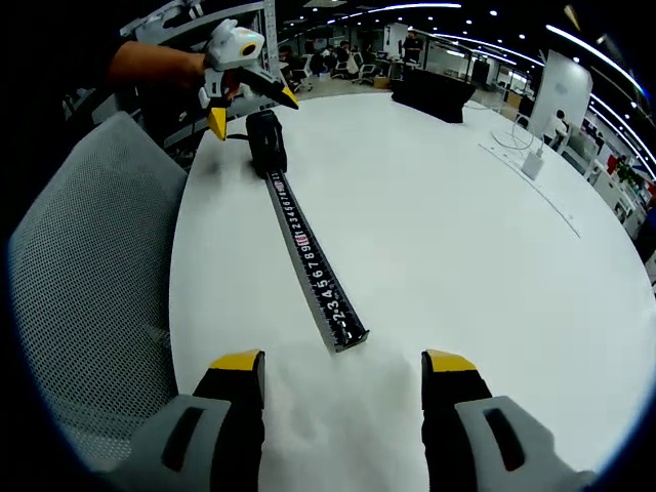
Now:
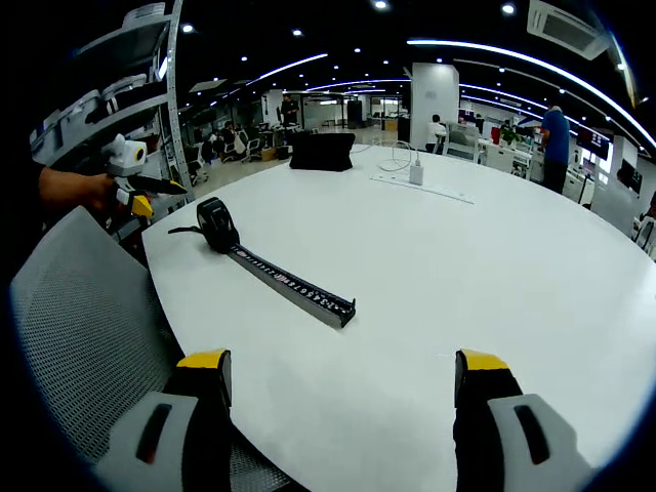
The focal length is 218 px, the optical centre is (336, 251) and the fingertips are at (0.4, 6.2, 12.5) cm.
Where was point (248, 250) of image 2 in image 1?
[288, 183]
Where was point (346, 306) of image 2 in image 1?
[357, 330]
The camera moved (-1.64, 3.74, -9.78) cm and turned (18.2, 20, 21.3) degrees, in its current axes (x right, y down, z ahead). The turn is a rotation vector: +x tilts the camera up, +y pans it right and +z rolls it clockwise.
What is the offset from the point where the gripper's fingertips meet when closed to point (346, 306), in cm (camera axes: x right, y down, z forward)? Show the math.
Same point in image 1: (357, 330)
Lens distortion: small
Corrected for the turn = (357, 330) rotated by (-18.2, -20, -21.3) degrees = (325, 420)
Disparity in y = 420 - 306 = 114 px
Pixels from centre = 420 - 251 = 169 px
Depth = (focal length × move down - pixels from centre × move ahead) / disparity = (218 × 3.74 - 169 × (-9.78)) / 114 = (815.32 - (-1652.82)) / 114 = 2468.14 / 114 = 21.7 cm
Right of the camera ≈ 1.1 cm
Down from the camera ≈ 5.6 cm
From the fingertips = (right, down, depth) - fingertips = (1.1, 5.6, 21.7) - (0.4, 6.2, 12.5) = (0.7, -0.6, 9.2) cm
Between the fingers? no
